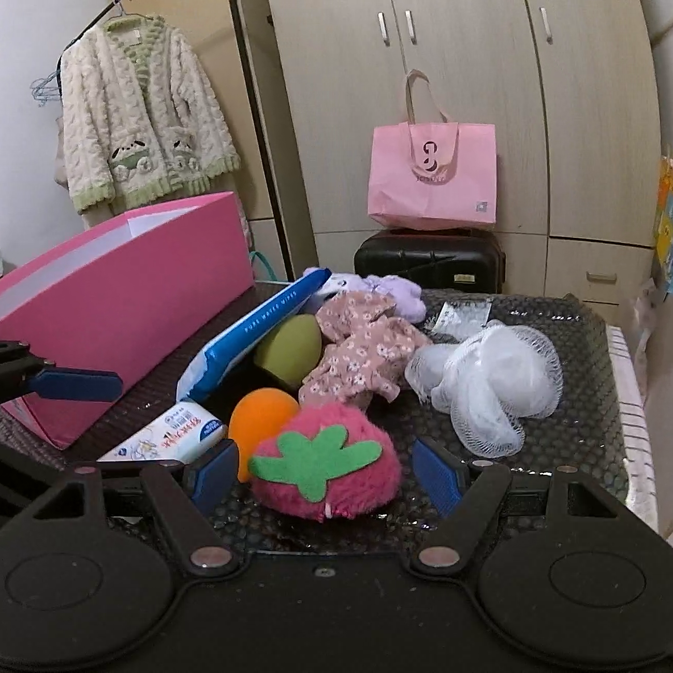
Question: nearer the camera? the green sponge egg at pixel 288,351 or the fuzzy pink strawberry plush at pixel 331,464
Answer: The fuzzy pink strawberry plush

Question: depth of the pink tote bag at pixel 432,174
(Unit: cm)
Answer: Around 82 cm

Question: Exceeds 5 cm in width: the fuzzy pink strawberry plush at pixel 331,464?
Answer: Yep

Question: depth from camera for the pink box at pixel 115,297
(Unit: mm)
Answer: Around 268 mm

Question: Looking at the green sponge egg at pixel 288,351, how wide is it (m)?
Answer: Around 0.04 m

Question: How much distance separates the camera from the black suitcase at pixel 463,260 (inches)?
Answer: Around 32 in

